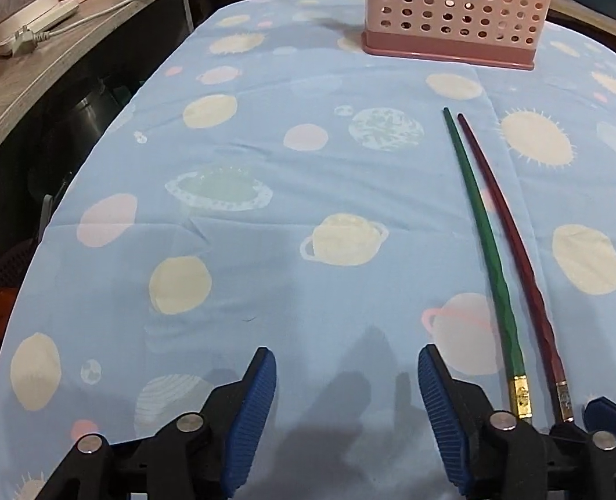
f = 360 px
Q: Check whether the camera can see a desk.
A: yes
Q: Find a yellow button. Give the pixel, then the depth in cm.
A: I can't see the yellow button here.
